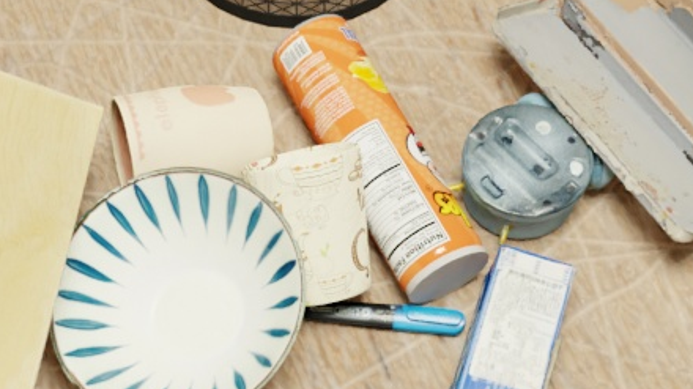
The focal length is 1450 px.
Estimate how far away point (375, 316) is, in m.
0.993
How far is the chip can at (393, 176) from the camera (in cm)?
101.9
